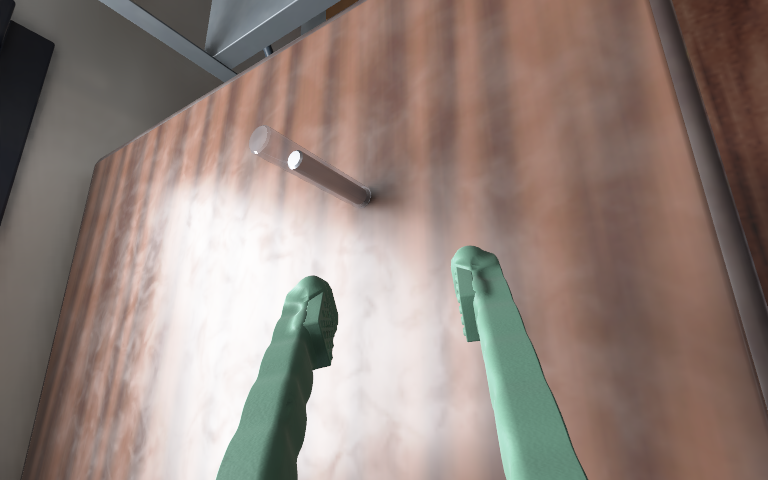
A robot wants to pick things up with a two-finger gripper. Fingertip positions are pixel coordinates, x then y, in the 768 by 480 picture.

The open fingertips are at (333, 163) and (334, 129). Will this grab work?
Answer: No

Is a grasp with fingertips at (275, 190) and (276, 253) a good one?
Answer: No

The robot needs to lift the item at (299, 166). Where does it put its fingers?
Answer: [[315, 200], [340, 155]]

